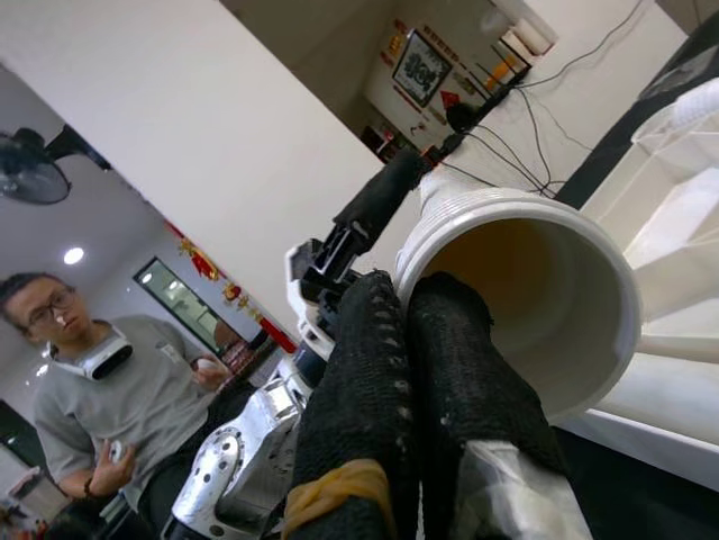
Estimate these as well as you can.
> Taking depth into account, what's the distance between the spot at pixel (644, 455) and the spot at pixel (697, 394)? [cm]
About 3.9 cm
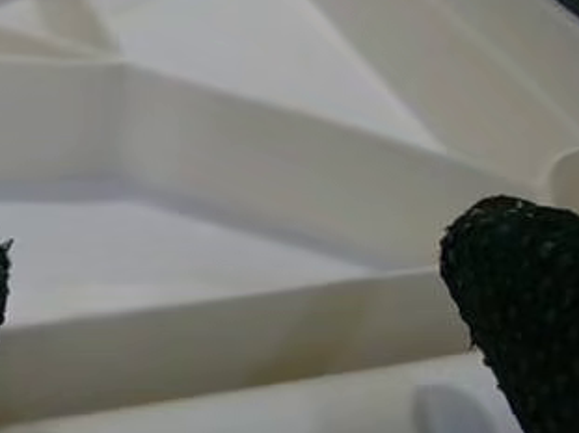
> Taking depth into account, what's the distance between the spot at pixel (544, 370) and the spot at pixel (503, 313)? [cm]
About 0.9 cm
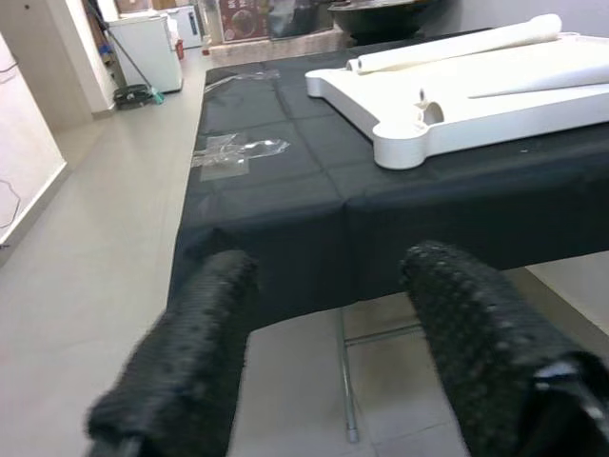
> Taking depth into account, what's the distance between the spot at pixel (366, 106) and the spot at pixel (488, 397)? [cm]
About 45.4 cm
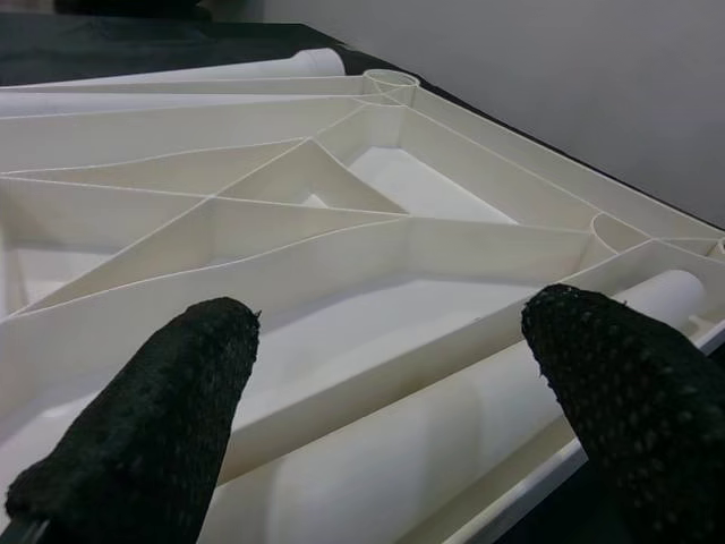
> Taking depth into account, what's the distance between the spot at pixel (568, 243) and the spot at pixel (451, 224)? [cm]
About 6.2 cm
